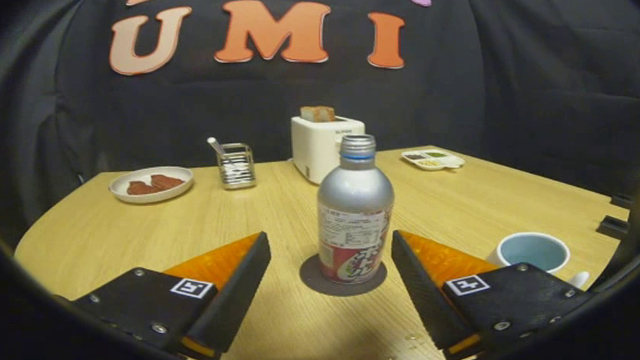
The estimated width of the silver bottle is 6.1 centimetres.
Between the silver bottle and the white toaster, the object deeper in the scene is the white toaster.
In terms of distance to the camera, between the small tray and the dark round coaster the larger belongs to the small tray.
Measured in 3D, the distance from the small tray @ column 433, row 160 to the silver bottle @ column 355, row 211 is 51.2 centimetres.
Judging by eye, the wooden table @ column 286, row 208 is 41.6 centimetres from the camera.
